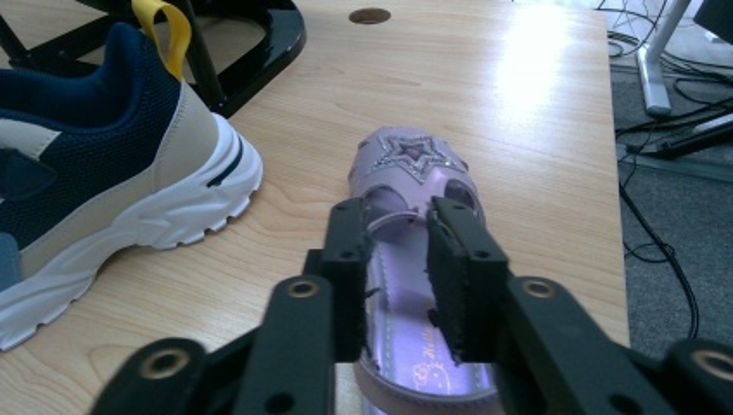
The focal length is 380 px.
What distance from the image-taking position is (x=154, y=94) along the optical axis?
17.6 cm

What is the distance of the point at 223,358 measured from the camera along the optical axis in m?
0.06

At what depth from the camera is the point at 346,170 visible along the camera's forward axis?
0.837ft

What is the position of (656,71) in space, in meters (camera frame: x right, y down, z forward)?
(1.074, -0.499, 1.378)

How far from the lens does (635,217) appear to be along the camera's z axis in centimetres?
97.2

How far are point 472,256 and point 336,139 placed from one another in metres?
0.22

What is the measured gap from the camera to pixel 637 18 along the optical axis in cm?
175.7

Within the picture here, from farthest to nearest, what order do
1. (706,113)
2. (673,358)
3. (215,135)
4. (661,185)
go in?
(706,113)
(661,185)
(215,135)
(673,358)

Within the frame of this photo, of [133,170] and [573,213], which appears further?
[573,213]

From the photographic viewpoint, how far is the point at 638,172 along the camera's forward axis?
1.07m

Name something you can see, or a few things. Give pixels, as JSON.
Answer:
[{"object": "sandal", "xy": [415, 173]}]

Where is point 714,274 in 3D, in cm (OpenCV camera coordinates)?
(79.7, 15.4, 85.2)

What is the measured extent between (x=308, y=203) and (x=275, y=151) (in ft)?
0.20

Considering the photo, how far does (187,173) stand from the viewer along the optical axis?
0.20 metres

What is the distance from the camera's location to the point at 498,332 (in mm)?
76

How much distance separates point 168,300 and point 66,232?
5.7 cm

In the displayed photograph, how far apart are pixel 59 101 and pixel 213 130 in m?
0.08

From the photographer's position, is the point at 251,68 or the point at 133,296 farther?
the point at 251,68
